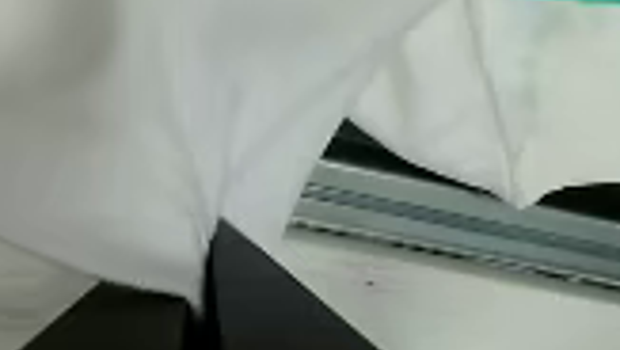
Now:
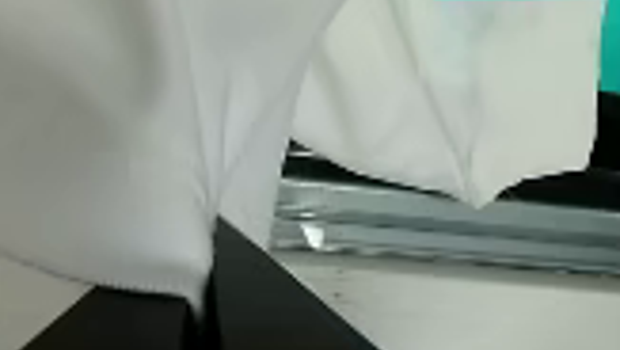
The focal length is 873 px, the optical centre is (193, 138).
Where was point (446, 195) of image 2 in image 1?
[491, 194]
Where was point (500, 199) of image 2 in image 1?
[540, 204]
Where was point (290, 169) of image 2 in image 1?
[340, 152]
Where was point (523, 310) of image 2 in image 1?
[546, 317]
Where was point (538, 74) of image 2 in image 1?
[594, 82]
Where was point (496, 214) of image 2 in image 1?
[533, 219]
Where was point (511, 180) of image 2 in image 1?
[554, 185]
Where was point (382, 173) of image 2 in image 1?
[432, 165]
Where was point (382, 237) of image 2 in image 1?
[419, 231]
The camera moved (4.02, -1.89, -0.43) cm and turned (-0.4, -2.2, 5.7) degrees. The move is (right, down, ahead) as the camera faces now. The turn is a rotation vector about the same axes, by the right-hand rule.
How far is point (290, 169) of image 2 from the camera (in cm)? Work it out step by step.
Same point in image 1: (340, 152)
Lens distortion: small
Without the rotation = (340, 152) rotated by (0.4, 2.2, -5.7) degrees = (375, 130)
Disparity in x = 375 - 290 = 85 px
Pixels from centre = 375 - 193 = 182 px
Depth = (focal length * move right - pixels from centre * move ahead) / disparity = (873 * 4.02 - 182 * (-0.43)) / 85 = (3509.46 - (-78.26)) / 85 = 3587.72 / 85 = 42.2 cm
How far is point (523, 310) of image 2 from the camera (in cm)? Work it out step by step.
Same point in image 1: (546, 317)
Lens distortion: small
Without the rotation = (546, 317) rotated by (0.4, 2.2, -5.7) degrees = (601, 275)
Disparity in x = 601 - 523 = 78 px
Pixels from centre = 601 - 193 = 408 px
Depth = (focal length * move right - pixels from centre * move ahead) / disparity = (873 * 4.02 - 408 * (-0.43)) / 78 = (3509.46 - (-175.44)) / 78 = 3684.9 / 78 = 47.2 cm
